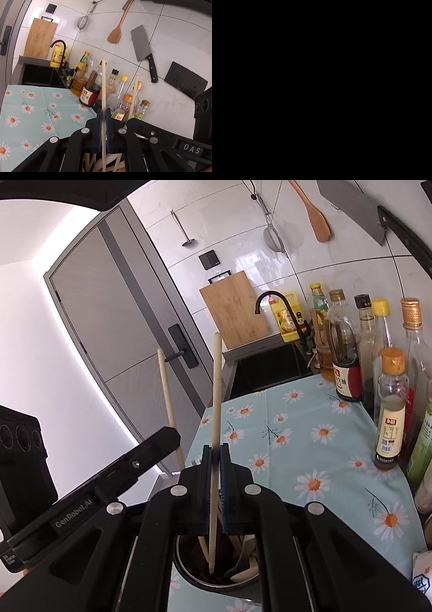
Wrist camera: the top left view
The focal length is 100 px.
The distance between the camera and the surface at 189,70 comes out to 28.0 cm.
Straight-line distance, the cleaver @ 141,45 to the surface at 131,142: 44.8 cm.
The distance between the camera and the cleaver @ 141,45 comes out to 42.0 cm.
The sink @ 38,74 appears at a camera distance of 79.3 cm.
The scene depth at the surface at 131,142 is 6.5 cm.
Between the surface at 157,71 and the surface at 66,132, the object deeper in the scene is the surface at 157,71.
